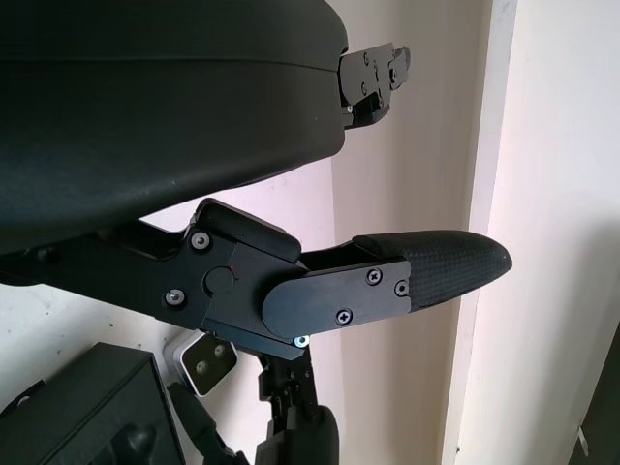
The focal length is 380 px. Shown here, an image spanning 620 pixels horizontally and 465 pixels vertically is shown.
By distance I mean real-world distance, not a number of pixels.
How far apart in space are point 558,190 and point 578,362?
266 mm

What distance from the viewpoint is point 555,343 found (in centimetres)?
52.5

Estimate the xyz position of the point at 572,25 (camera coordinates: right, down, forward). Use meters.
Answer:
(0.260, -0.201, 0.373)

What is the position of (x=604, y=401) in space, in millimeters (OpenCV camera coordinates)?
(409, 240, 524)

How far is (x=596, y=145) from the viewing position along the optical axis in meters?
0.41

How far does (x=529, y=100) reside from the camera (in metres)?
0.41

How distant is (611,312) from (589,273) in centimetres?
6.7

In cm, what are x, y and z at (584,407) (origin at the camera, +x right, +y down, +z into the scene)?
(40.9, 26.5, 55.9)

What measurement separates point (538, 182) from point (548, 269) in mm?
121

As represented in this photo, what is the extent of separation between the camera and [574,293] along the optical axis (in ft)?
1.60

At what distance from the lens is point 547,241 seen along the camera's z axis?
467 mm

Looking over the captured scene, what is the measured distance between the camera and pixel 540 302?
1.655 feet

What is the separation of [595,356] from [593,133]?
31.3 cm

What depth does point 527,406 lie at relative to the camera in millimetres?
584

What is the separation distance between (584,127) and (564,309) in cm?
24.0

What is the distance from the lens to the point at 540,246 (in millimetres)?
472

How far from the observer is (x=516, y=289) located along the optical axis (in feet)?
1.66

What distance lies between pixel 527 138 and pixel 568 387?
38.2 centimetres
